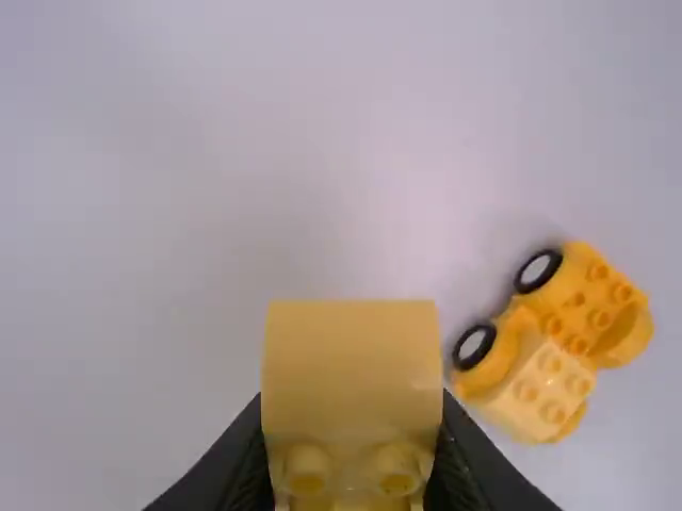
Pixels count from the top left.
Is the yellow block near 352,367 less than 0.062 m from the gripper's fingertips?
Yep

